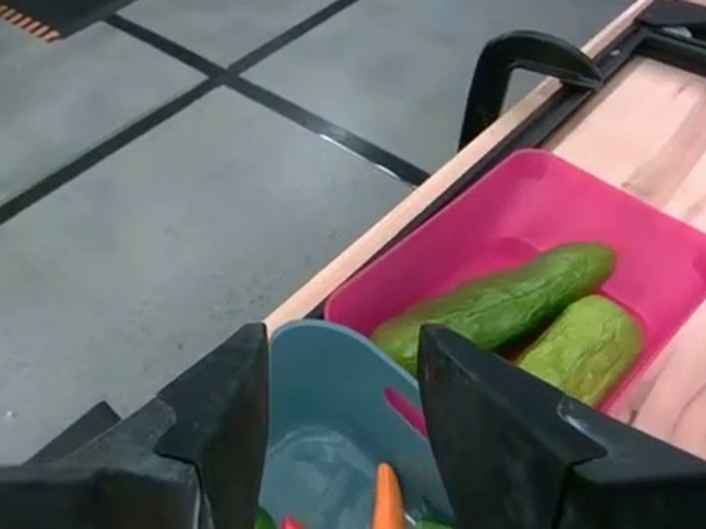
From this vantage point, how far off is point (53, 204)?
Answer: About 150.9 cm.
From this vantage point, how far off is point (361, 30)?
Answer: About 211.1 cm.
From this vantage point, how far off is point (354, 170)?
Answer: About 162.6 cm.
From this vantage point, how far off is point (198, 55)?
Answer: About 199.2 cm.
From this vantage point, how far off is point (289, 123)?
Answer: About 175.2 cm.
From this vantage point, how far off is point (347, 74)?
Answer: About 192.6 cm.
